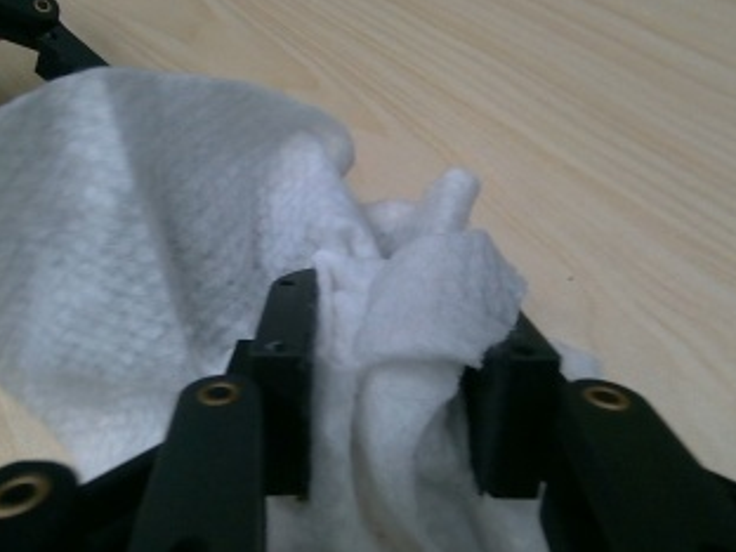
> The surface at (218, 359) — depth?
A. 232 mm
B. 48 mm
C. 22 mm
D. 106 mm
D
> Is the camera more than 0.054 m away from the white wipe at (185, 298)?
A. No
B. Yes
B
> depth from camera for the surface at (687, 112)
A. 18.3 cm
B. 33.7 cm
A
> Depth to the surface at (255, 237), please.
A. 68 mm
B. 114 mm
B
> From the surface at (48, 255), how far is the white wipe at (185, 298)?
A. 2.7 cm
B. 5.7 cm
A
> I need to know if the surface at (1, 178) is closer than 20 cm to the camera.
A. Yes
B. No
A
